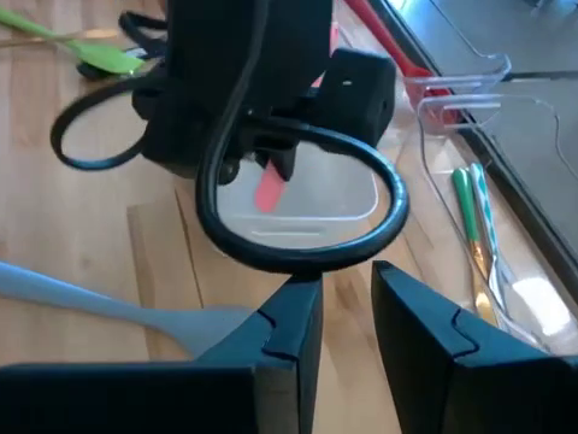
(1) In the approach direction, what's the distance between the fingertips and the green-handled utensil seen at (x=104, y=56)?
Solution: 34.7 cm
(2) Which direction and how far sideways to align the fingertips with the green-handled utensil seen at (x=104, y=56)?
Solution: left: 23.7 cm
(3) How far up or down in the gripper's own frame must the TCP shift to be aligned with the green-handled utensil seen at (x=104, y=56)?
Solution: up: 6.7 cm
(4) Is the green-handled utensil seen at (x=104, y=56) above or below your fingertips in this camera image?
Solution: above
